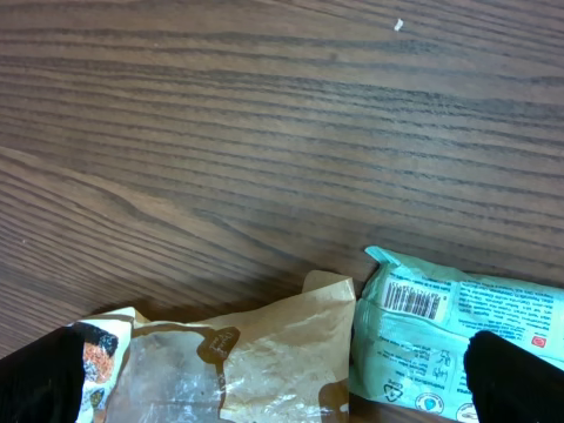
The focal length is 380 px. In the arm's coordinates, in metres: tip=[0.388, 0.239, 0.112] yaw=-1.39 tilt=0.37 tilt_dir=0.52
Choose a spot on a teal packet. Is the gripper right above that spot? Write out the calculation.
Teal packet: pixel (427, 304)
Going straight down, the gripper lands at: (312, 255)
Offset right in the image ≈ 0.056 m
Offset up in the image ≈ -0.016 m
Image right, in the arm's axes = (cos(yaw), sin(yaw)) = (cos(-1.39), sin(-1.39)) = (0.180, -0.984)
Image up, in the arm's axes = (-sin(yaw), cos(yaw)) = (0.984, 0.180)
Move = offset right × image right + offset up × image up = 0.056 × (0.180, -0.984) + (-0.016) × (0.984, 0.180) = (-0.006, -0.058) m
New position = tip + move = (0.388, 0.239) + (-0.006, -0.058) = (0.382, 0.181) m
Distance to move = √((-0.006)² + (-0.058)²) = 0.058 m
Lined up (within 0.02 m)? 0.058 ≥ 0.02, so no
